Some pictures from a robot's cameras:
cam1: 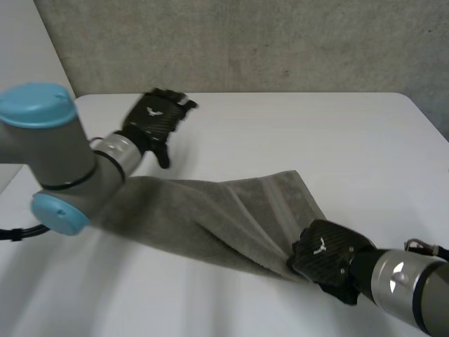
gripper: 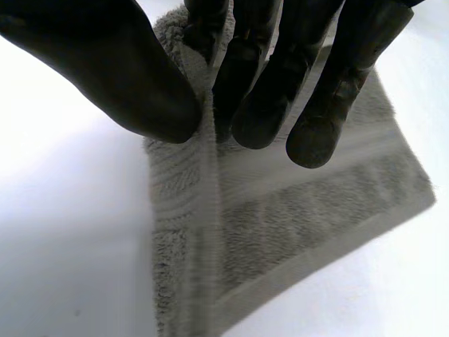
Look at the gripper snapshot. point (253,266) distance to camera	21.8 centimetres
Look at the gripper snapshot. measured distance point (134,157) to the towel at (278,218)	11.6 centimetres
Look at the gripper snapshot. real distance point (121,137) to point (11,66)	8.0 centimetres
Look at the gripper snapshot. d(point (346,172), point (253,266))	13.3 centimetres
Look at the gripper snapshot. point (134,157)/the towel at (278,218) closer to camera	point (134,157)
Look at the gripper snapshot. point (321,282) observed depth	24.2 centimetres
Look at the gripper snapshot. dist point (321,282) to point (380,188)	12.2 centimetres
